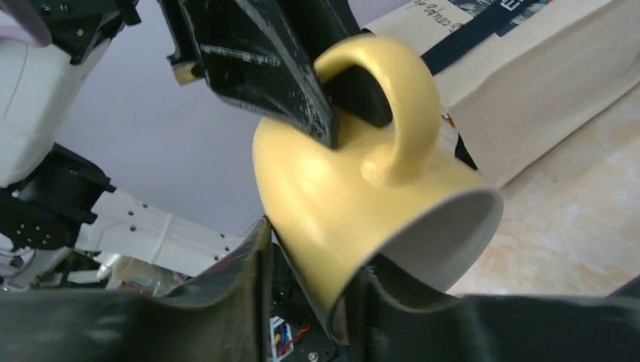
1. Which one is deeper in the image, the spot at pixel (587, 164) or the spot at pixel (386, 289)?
the spot at pixel (587, 164)
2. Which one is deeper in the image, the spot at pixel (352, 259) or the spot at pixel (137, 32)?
the spot at pixel (137, 32)
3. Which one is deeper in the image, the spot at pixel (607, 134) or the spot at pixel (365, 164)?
the spot at pixel (607, 134)
